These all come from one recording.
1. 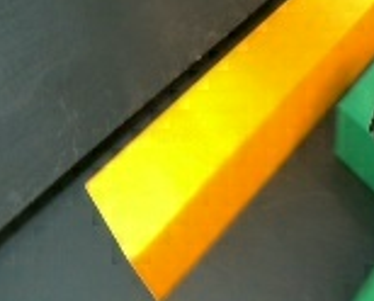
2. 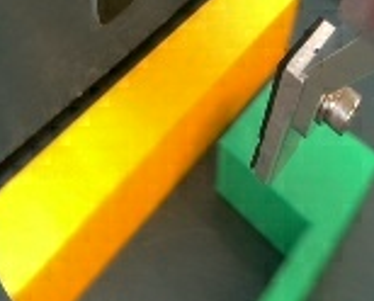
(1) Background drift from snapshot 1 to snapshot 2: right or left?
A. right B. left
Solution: B
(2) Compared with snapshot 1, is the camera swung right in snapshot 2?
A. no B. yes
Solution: B
